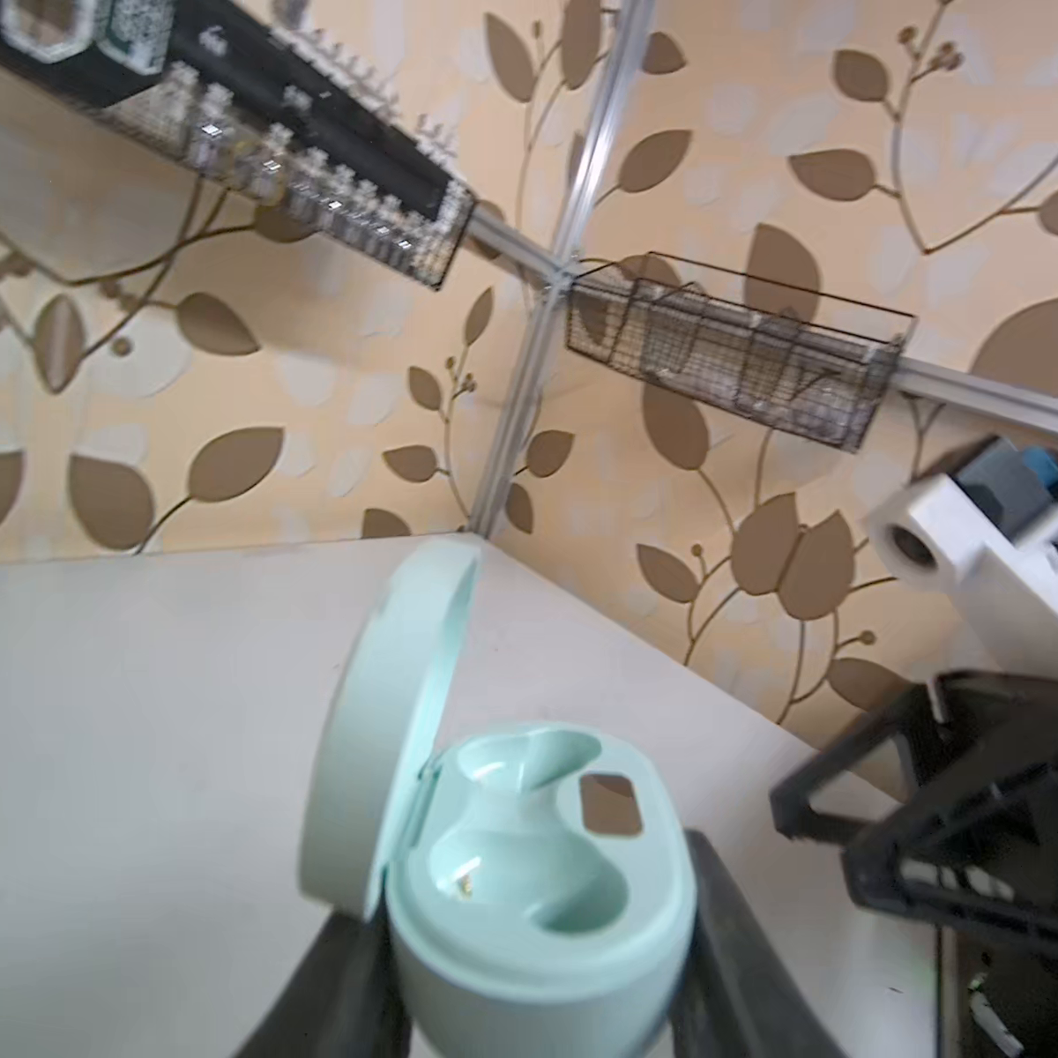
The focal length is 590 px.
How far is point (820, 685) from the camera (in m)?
0.747
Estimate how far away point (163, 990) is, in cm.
25.8
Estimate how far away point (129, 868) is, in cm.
30.1
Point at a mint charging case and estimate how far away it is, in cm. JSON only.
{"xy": [541, 897], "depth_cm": 7.3}
